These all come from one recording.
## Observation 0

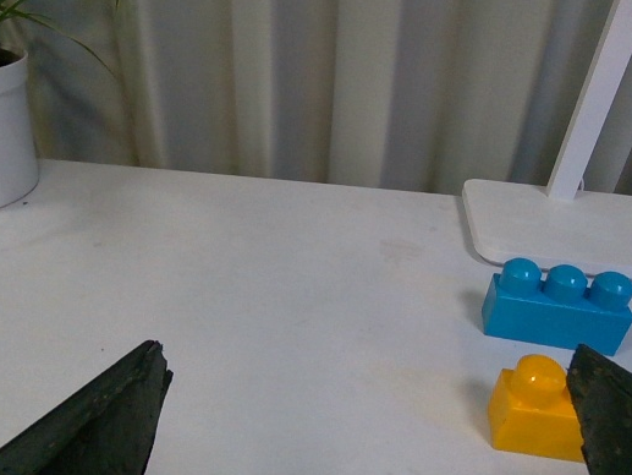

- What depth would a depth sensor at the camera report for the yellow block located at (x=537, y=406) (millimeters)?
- 270 mm
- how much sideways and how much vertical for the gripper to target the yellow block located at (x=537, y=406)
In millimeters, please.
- right by 113 mm, then down by 135 mm
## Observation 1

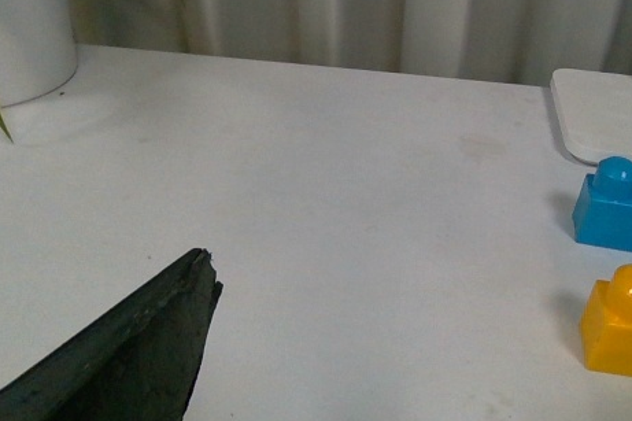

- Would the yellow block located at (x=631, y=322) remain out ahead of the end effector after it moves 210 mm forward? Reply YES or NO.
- NO
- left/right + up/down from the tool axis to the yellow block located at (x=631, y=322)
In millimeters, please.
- right by 114 mm, then down by 136 mm
